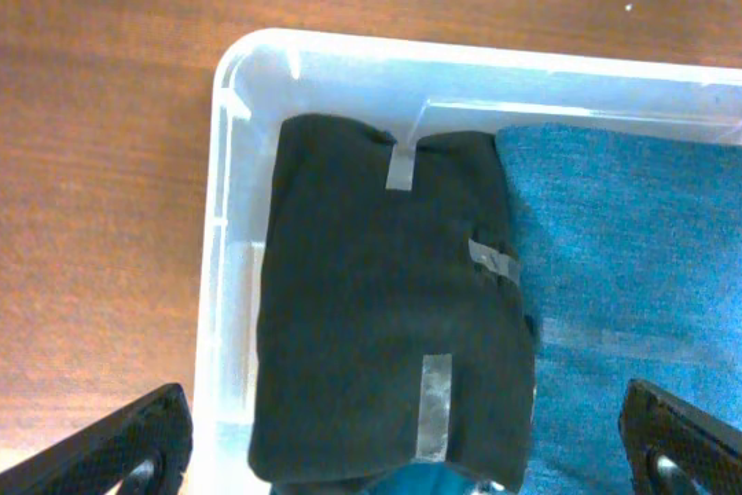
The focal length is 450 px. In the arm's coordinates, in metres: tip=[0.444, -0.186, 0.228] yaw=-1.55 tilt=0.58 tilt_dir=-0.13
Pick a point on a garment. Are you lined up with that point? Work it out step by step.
Garment: at (382, 297)
Where the gripper would land: (384, 355)
Error right in the image ≈ -0.001 m
Error up in the image ≈ 0.024 m
Image right, in the arm's axes = (cos(yaw), sin(yaw)) = (cos(-1.55), sin(-1.55)) = (0.021, -1.000)
Image up, in the arm's axes = (-sin(yaw), cos(yaw)) = (1.000, 0.021)
Move = error right × image right + error up × image up = -0.001 × (0.021, -1.000) + 0.024 × (1.000, 0.021) = (0.024, 0.002) m
Target = tip + move = (0.444, -0.186) + (0.024, 0.002) = (0.468, -0.184) m
Length of the move = √(0.024² + 0.002²) = 0.024 m
Lined up (within 0.02 m)? 0.024 ≥ 0.02, so no
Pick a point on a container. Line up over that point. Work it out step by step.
Container: at (422, 88)
Where the gripper would land: (384, 355)
Error right in the image ≈ 0.019 m
Error up in the image ≈ 0.133 m
Image right, in the arm's axes = (cos(yaw), sin(yaw)) = (cos(-1.55), sin(-1.55)) = (0.021, -1.000)
Image up, in the arm's axes = (-sin(yaw), cos(yaw)) = (1.000, 0.021)
Move = error right × image right + error up × image up = 0.019 × (0.021, -1.000) + 0.133 × (1.000, 0.021) = (0.133, -0.016) m
Target = tip + move = (0.444, -0.186) + (0.133, -0.016) = (0.577, -0.202) m
Length of the move = √(0.133² + (-0.016)²) = 0.134 m
Already lined up (within 0.02 m)? 0.134 ≥ 0.02, so no
